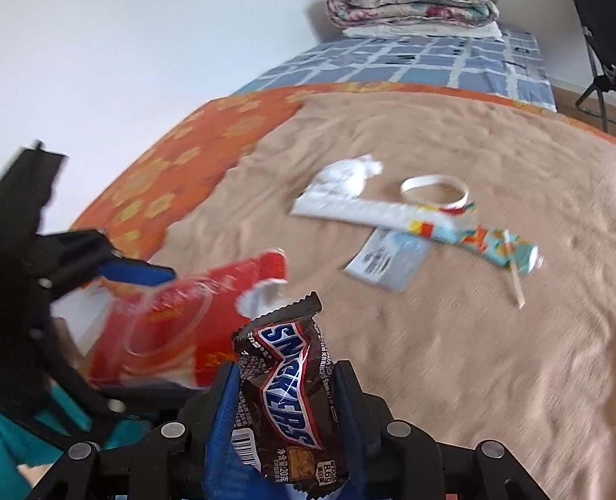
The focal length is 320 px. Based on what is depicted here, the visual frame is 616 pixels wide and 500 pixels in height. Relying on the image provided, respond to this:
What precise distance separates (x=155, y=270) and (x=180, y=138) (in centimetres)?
69.0

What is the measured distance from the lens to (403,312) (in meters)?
0.249

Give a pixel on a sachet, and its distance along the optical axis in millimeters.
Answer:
(386, 257), 289 millimeters

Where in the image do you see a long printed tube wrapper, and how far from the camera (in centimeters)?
(412, 218), 29.8 centimeters

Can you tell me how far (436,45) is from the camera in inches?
35.14

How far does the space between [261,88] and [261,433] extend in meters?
1.033

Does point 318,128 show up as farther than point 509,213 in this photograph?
Yes

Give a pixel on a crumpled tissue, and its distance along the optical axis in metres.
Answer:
(347, 174), 0.352 metres

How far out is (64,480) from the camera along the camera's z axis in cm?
4.3

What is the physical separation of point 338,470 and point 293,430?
0.076ft

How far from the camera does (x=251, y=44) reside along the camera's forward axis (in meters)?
1.033

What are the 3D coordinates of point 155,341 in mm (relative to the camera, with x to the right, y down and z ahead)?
(-96, 56, 179)

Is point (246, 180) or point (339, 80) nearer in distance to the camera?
point (246, 180)

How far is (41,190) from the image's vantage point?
0.326 ft

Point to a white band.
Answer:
[435,190]

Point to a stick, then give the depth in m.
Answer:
[515,278], 0.238 m

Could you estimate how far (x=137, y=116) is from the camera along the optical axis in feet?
2.589

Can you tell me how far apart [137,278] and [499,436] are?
28.5cm

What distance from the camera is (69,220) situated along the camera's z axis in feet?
2.295

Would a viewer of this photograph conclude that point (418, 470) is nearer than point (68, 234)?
Yes

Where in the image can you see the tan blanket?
(474,348)

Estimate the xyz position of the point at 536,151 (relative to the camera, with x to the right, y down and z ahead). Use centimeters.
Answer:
(31.3, -14.5, 34.0)

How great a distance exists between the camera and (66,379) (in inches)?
4.56
